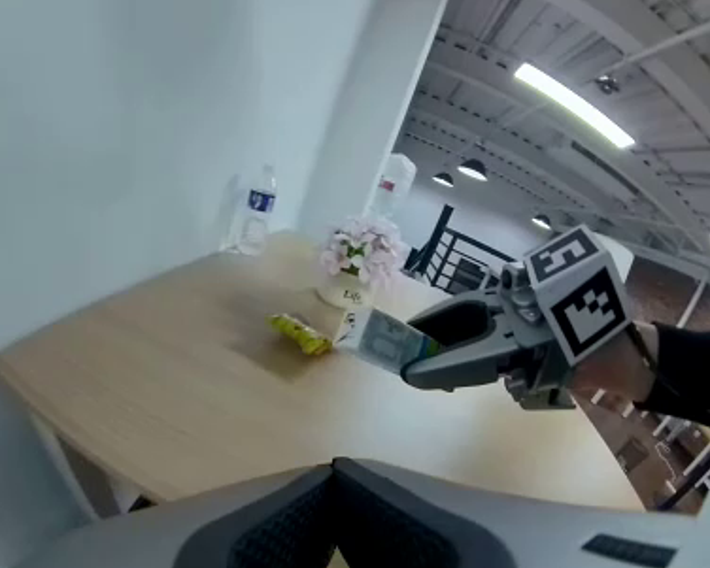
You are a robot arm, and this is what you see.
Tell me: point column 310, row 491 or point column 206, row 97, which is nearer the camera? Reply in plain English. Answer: That's point column 310, row 491.
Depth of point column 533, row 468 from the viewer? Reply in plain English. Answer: I'd say 32.5 centimeters.
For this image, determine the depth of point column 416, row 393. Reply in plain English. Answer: About 40.7 centimeters from the camera.
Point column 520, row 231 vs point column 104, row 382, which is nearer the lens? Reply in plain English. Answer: Point column 104, row 382 is nearer.
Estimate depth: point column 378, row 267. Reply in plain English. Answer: The camera is 51.1 centimeters from point column 378, row 267.
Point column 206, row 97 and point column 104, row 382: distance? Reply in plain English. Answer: Looks like 45.8 centimeters.
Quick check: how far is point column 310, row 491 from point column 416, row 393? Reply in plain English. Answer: I get 35.8 centimeters.
